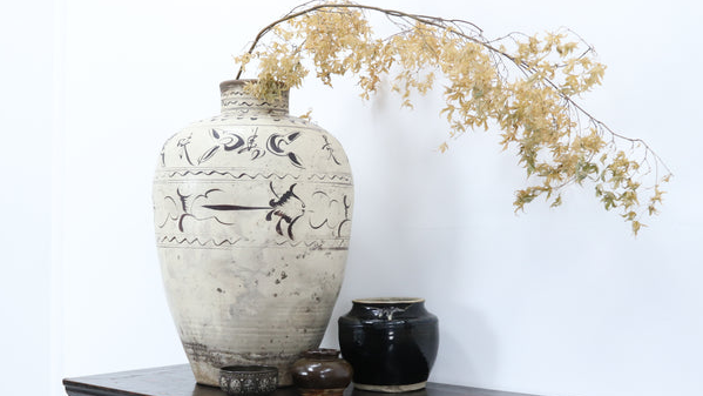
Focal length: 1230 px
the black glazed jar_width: 19 centimeters.
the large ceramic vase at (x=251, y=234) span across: 37 centimeters.
